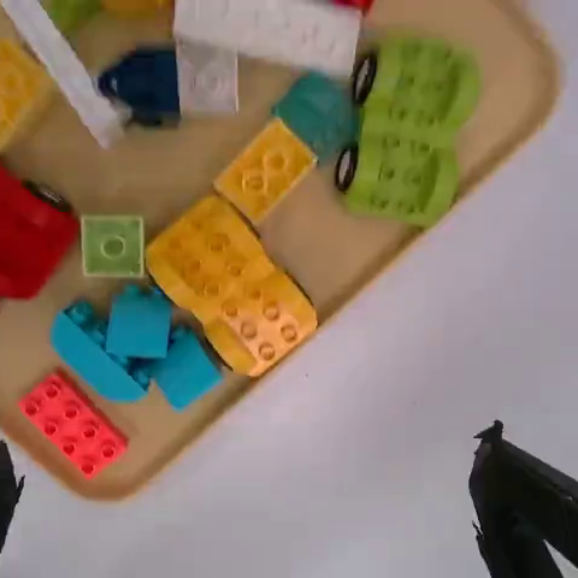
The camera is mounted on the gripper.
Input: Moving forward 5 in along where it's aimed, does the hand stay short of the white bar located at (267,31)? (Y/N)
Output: Y
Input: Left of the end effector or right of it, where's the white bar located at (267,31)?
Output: Right, judging by the image.
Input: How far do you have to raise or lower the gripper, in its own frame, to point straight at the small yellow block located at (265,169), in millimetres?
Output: You'd move 22 mm up.
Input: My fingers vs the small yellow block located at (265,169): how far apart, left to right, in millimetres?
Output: Something like 11 mm to the right.
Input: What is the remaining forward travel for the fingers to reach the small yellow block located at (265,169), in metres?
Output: Around 0.181 m forward.
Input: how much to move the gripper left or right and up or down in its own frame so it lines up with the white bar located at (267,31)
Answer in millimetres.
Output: It's 12 mm to the right and 88 mm up.
